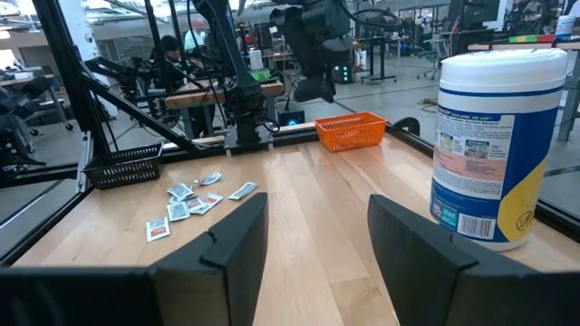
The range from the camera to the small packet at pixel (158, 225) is forty-six centimetres.
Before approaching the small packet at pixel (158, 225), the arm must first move twenty-two centimetres left and twenty centimetres down.
